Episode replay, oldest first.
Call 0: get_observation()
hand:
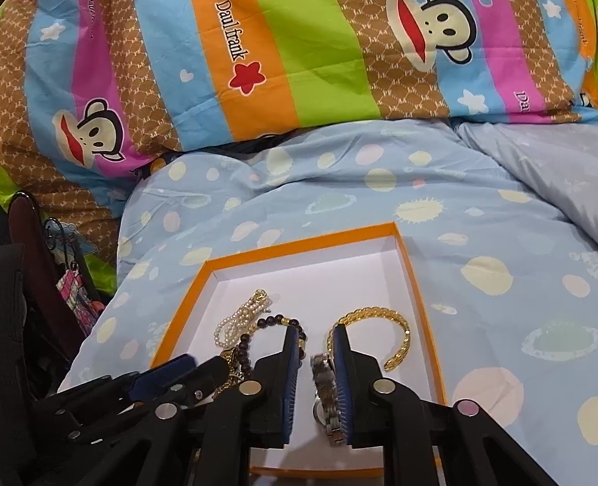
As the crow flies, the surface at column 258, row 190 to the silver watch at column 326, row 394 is 36.3 cm.
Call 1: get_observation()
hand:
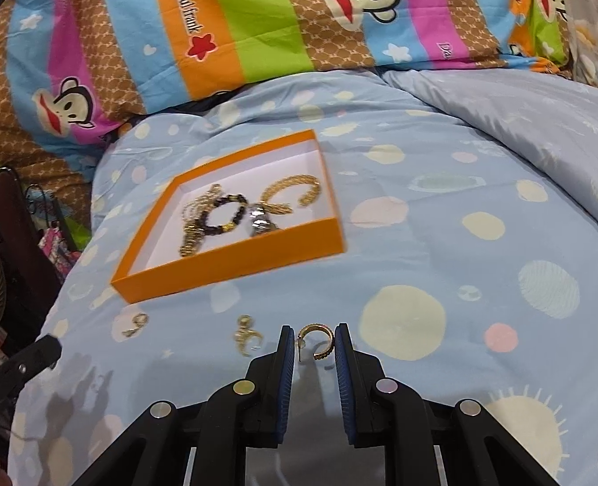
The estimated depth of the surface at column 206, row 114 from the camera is 59.3 cm.
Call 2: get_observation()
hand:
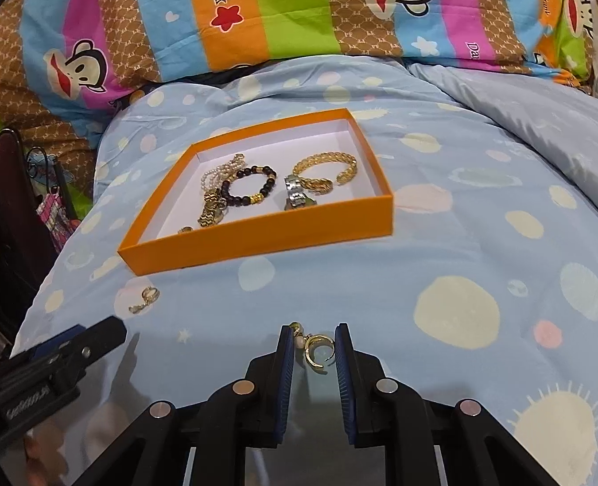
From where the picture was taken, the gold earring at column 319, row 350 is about 12.6 cm away.
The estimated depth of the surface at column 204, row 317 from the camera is 15.8 cm.
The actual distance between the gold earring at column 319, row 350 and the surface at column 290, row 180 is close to 15.5 cm.
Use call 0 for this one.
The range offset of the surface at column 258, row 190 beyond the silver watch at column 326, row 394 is 30.5 cm.
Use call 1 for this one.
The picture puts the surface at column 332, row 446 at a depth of 10.1 cm.
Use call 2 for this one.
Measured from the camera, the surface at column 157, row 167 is 38.8 cm away.
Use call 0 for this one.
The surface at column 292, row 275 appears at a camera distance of 27.2 cm.
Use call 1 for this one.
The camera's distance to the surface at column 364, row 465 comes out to 8.9 cm.
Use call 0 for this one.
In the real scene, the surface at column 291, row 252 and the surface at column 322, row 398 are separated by 15.5 cm, point to point.
